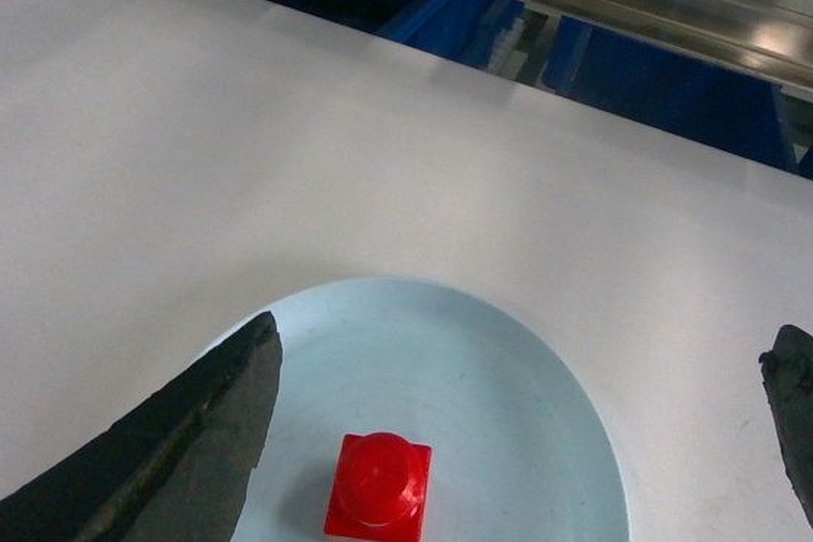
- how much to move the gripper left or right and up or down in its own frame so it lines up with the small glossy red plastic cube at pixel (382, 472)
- Shift 1.6in left and 4.0in down.
